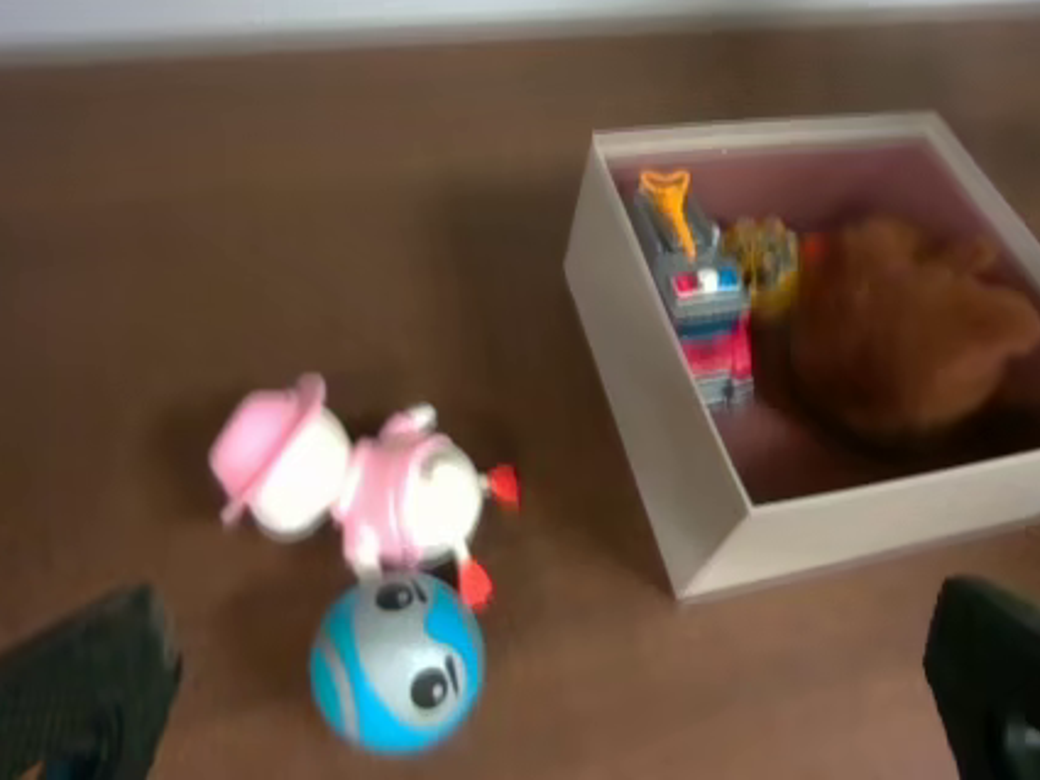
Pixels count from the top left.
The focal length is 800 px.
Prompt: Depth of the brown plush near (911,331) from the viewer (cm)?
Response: Close to 34.9 cm.

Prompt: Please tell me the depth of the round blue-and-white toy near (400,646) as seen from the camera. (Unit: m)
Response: Maybe 0.251 m.

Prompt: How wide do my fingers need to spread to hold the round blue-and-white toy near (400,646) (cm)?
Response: It's about 5.5 cm across.

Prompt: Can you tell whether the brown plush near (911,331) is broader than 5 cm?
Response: yes

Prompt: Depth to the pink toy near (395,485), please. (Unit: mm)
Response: 300 mm.

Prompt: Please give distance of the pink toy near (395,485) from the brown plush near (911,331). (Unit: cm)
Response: I get 23.0 cm.

